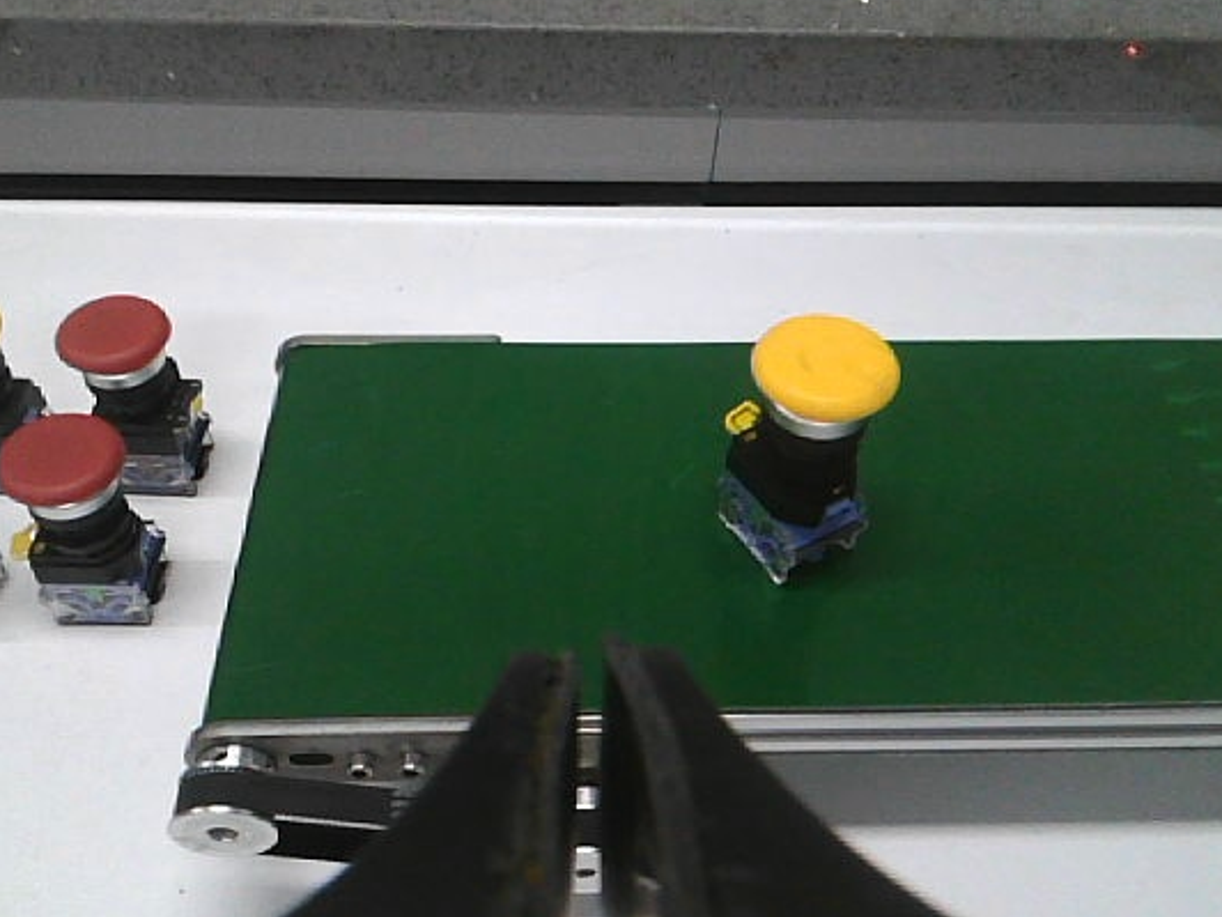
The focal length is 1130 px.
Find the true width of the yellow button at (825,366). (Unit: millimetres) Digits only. 39
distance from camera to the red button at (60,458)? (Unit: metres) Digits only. 0.356
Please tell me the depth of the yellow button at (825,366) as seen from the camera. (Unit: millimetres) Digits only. 304
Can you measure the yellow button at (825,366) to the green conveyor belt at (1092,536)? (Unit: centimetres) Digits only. 11.7
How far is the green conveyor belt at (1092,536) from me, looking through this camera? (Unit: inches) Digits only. 14.0
